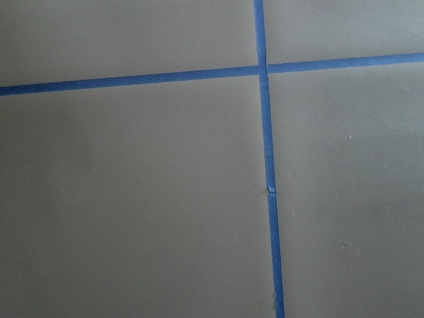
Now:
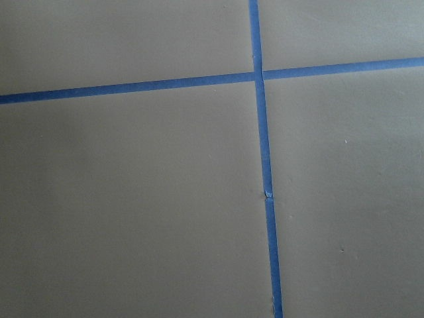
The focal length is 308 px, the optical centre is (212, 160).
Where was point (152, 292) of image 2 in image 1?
[153, 287]
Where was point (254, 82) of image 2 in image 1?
[258, 76]
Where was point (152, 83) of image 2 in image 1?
[154, 75]
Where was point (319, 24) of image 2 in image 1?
[324, 17]
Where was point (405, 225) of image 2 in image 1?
[409, 222]
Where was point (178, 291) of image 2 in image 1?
[179, 286]
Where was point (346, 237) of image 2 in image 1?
[349, 233]
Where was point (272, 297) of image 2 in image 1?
[274, 292]
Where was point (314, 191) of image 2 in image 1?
[317, 186]
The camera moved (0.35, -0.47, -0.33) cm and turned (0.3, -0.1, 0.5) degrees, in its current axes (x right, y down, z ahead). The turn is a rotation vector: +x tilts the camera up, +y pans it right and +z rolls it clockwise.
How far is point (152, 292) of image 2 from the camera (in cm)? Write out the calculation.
Match in image 1: (153, 287)
Lens distortion: small
Without the rotation = (153, 287) rotated by (-0.3, 0.1, -0.5) degrees = (155, 289)
Parallax in x = 155 - 152 = 3 px, too small to triangulate
Depth by eye ≈ 35.0 cm
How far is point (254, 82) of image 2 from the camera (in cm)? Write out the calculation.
Match in image 1: (258, 76)
Lens distortion: small
Without the rotation = (258, 76) rotated by (-0.3, 0.1, -0.5) degrees = (258, 77)
Parallax in y = 77 - 82 = -5 px, too small to triangulate
Depth by eye ≈ 34.2 cm
